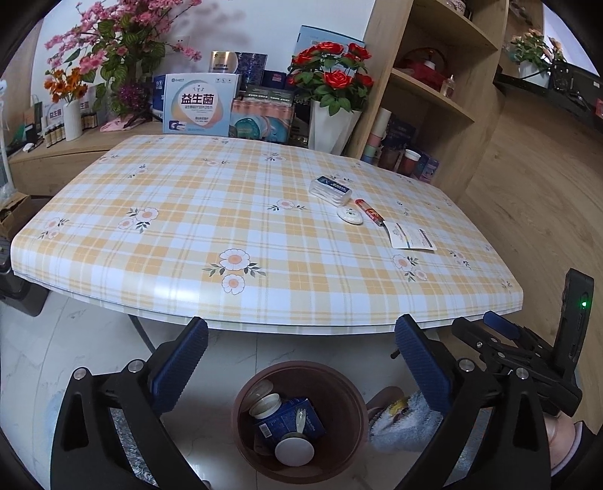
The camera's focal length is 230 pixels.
Q1. Quick one: depth of the brown trash bin at pixel (351,400)?
A1. 40.4 centimetres

Q2. Please tell me the depth of the spot at (111,166) as seen from the camera.
A2. 39.3 centimetres

Q3. What depth does the camera see the table at pixel (377,309) at?
A3. 28.7 centimetres

Q4. Is the spot at (441,338) at a shallower depth than the blue carton at pixel (290,422)? Answer yes or no.
A4. no

Q5. How far is the spot at (156,176) from me, looking through this camera?
A5. 39.0 centimetres

Q6. Between the spot at (426,242) and the spot at (323,71), which is at greater depth?
A6. the spot at (323,71)

Q7. Tell me: the spot at (224,179) or the spot at (136,123), which is nearer the camera?
A7. the spot at (224,179)

